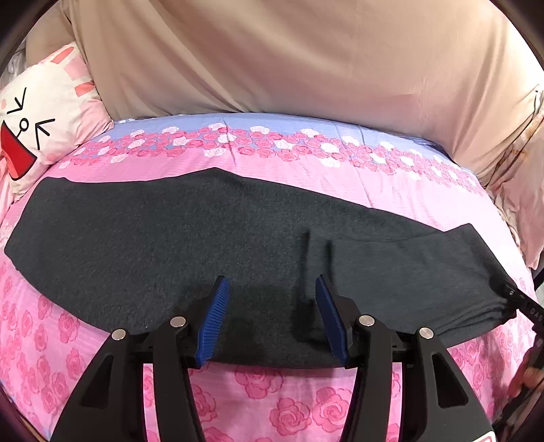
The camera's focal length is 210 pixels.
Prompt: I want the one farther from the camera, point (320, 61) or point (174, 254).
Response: Point (320, 61).

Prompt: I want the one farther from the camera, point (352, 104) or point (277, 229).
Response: Point (352, 104).

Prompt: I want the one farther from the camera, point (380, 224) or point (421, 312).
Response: Point (380, 224).

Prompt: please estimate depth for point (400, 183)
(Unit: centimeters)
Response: 32.2 centimetres.

